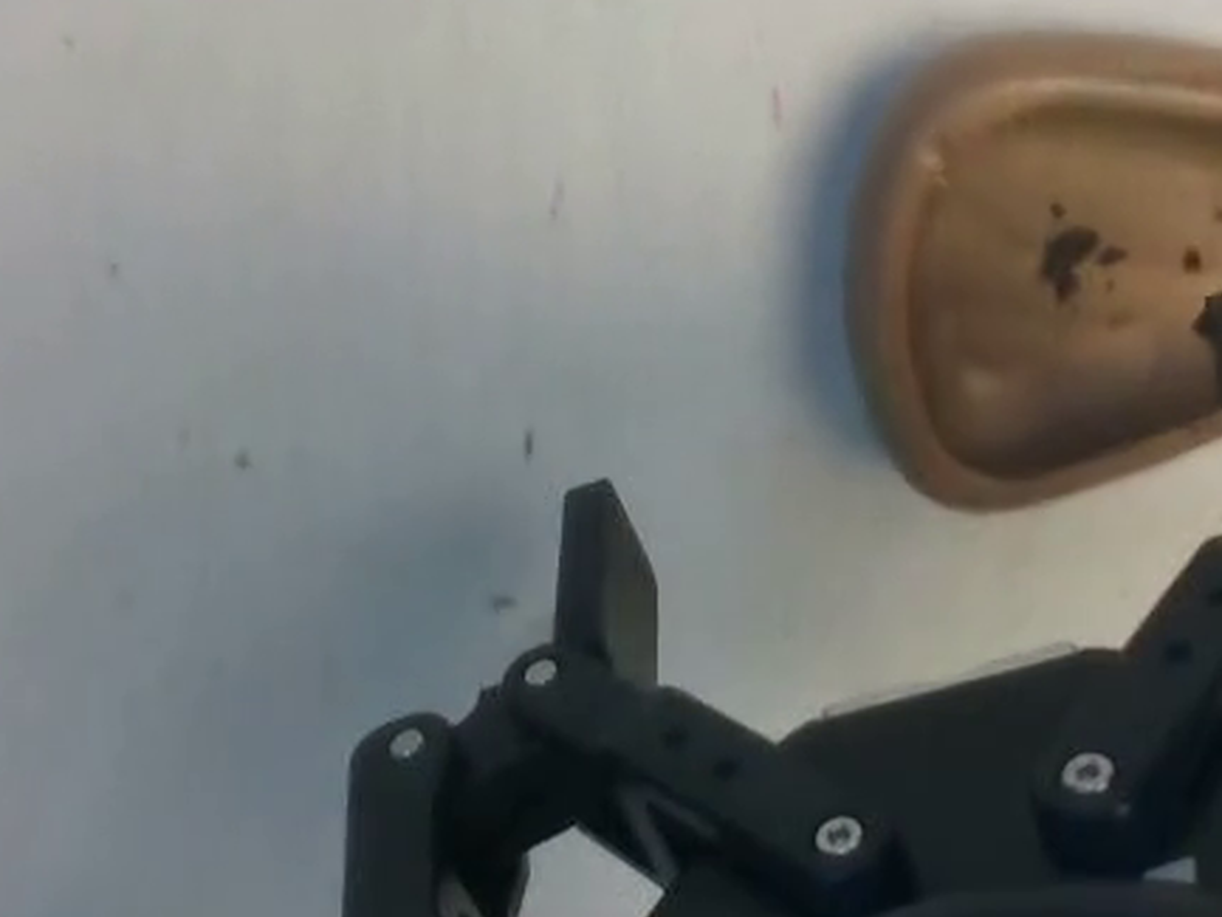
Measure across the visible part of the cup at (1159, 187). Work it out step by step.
Actual size: about 7.0 cm
Edge pixels: (1159, 38), (1159, 461)
Size in pixels = 461 - 38 = 423 px
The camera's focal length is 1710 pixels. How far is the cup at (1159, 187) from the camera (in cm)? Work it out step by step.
Distance = focal length * actual size / size in pixels = 1710 * 7.0 / 423 = 28.3 cm
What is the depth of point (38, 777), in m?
0.333
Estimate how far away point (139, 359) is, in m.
0.285
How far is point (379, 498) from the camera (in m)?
0.302
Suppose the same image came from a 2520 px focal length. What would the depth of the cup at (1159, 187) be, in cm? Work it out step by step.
Distance = focal length * actual size / size in pixels = 2520 * 7.0 / 423 = 41.7 cm
